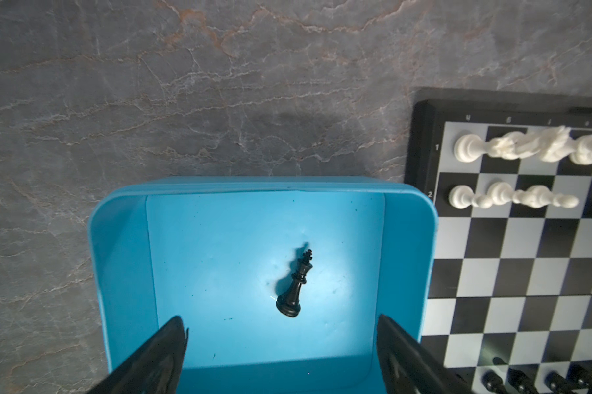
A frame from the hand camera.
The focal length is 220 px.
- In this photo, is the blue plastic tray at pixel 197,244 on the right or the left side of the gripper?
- Left.
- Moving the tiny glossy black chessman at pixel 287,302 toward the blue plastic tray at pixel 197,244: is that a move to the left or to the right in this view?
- Left.
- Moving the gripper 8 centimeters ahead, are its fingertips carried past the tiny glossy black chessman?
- Yes.
